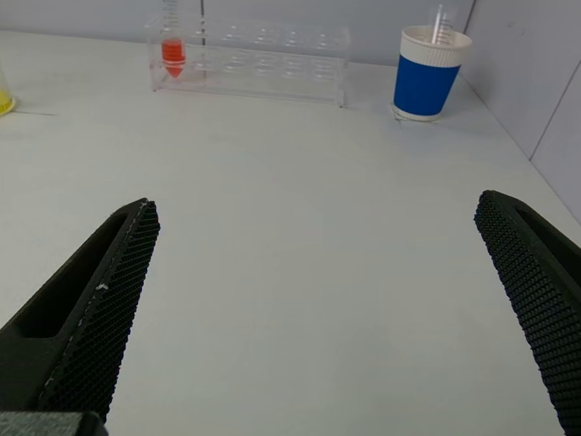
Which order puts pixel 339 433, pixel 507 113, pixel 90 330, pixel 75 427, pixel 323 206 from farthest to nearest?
pixel 507 113
pixel 323 206
pixel 339 433
pixel 90 330
pixel 75 427

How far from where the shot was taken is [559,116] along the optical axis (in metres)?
0.417

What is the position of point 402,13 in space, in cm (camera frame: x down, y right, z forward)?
(-30.3, 16.6, 63.3)

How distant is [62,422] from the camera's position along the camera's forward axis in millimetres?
59

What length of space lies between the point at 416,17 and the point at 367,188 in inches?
15.23

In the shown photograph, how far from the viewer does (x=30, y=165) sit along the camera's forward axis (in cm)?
37.2

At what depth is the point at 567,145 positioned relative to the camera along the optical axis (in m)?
0.402

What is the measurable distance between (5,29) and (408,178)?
662mm

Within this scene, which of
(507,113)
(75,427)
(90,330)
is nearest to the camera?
(75,427)

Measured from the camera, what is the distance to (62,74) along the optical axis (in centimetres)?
53.2

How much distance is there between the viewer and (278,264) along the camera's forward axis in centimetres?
30.2

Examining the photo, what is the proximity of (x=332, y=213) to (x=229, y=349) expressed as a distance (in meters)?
0.154

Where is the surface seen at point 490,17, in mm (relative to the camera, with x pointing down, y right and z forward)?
(-270, 269, 576)

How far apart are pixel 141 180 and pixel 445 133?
338 millimetres

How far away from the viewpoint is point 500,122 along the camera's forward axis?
0.529 meters

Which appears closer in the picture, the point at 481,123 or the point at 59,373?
the point at 59,373

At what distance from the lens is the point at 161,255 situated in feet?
0.982

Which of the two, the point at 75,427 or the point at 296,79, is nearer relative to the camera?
the point at 75,427

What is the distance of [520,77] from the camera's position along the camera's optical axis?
1.611ft

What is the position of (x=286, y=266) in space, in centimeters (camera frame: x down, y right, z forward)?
(3.5, -0.3, 30.1)

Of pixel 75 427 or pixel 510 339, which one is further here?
pixel 510 339

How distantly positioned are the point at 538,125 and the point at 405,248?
9.60 inches

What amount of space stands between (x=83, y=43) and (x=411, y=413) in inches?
26.07
